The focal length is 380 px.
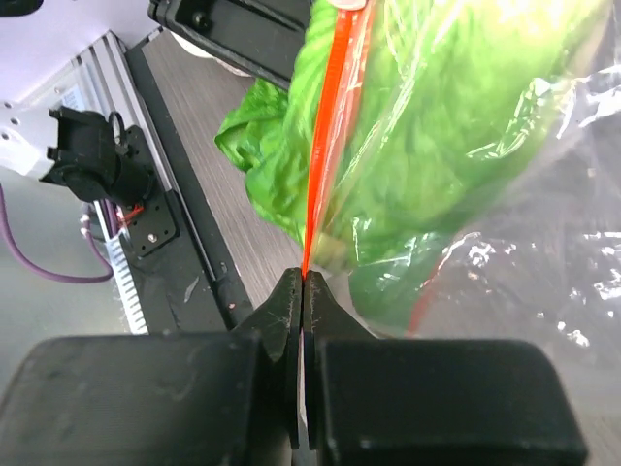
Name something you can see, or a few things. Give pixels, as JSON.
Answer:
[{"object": "zipper", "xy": [325, 146]}]

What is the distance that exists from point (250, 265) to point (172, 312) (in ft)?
0.397

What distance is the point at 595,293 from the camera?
1.112ft

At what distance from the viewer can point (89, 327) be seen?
52.0 centimetres

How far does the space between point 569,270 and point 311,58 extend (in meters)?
0.333

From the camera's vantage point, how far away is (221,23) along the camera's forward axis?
161 millimetres

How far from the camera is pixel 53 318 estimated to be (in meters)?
0.545

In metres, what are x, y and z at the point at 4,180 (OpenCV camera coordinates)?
(-0.531, -0.091, 0.649)

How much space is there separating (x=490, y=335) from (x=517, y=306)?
3.9cm

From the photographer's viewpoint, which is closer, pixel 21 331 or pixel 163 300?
pixel 163 300

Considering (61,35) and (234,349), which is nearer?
(234,349)

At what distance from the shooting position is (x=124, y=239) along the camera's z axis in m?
0.527

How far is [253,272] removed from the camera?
0.457m

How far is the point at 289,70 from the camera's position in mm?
154

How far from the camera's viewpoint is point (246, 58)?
159 millimetres

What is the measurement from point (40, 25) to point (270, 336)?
2.429ft

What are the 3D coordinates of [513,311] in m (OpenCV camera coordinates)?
(0.197, 0.077, 0.368)

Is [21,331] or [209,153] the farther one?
[21,331]
